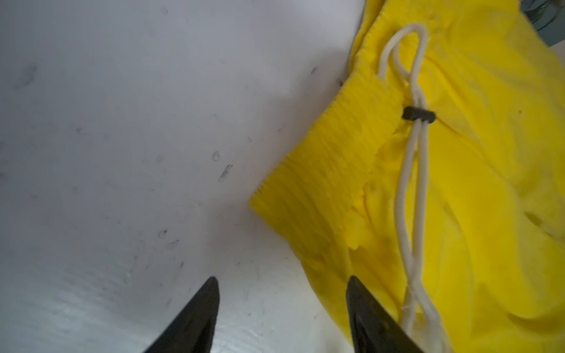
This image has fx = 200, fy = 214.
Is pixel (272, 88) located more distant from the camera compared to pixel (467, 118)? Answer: no
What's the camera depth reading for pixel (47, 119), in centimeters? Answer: That's 9.4 centimetres.
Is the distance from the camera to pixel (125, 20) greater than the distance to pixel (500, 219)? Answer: no
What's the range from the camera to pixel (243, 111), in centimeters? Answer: Around 12.7 centimetres.
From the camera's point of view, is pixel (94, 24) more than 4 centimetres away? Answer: yes
